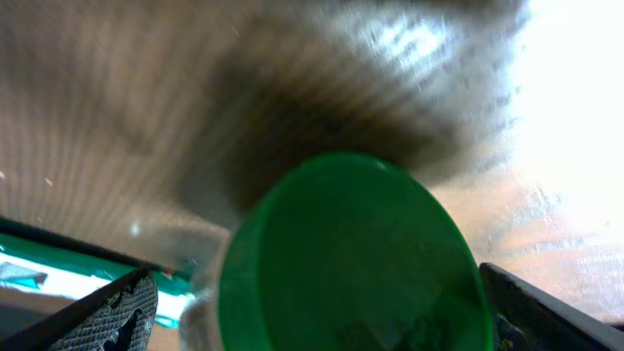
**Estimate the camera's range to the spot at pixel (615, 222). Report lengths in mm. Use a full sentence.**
Measured from the camera, the spot at pixel (615, 222) is 111 millimetres away.

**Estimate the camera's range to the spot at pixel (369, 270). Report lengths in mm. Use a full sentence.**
Measured from the camera, the spot at pixel (369, 270) is 79 millimetres away.

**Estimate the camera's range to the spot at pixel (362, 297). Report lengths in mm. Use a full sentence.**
Measured from the camera, the spot at pixel (362, 297) is 77 millimetres away.

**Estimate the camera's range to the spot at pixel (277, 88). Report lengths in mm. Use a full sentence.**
Measured from the camera, the spot at pixel (277, 88) is 77 millimetres away.

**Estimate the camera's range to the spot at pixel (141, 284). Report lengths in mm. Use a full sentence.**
Measured from the camera, the spot at pixel (141, 284) is 88 millimetres away.

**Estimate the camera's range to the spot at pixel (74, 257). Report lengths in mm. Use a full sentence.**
Measured from the camera, the spot at pixel (74, 257) is 177 millimetres away.

